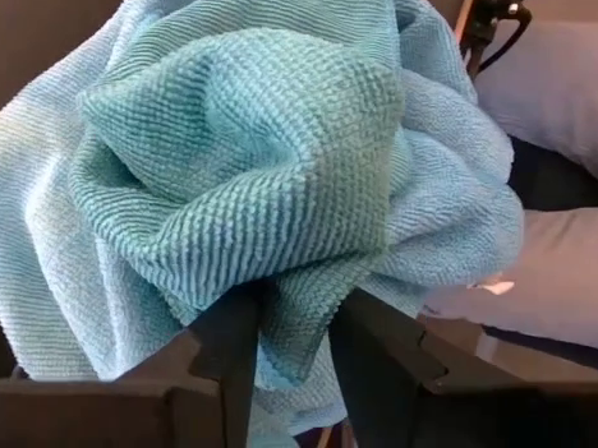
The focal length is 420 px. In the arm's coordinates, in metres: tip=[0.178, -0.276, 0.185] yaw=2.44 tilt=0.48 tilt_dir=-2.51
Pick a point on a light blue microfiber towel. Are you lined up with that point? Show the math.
Light blue microfiber towel: pixel (253, 141)
Going straight down, the gripper lands at: (293, 294)
Gap right in the image ≈ -0.013 m
Gap up in the image ≈ 0.034 m
Image right, in the arm's axes = (cos(yaw), sin(yaw)) = (cos(2.44), sin(2.44)) = (-0.764, 0.645)
Image up, in the arm's axes = (-sin(yaw), cos(yaw)) = (-0.645, -0.764)
Move = gap right * image right + gap up * image up = -0.013 * (-0.764, 0.645) + 0.034 * (-0.645, -0.764) = (-0.012, -0.034) m
Target = tip + move = (0.178, -0.276) + (-0.012, -0.034) = (0.166, -0.310) m
Distance to move = sqrt((-0.012)^2 + (-0.034)^2) = 0.036 m
Lined up (within 0.02 m)? 0.036 >= 0.02, so no
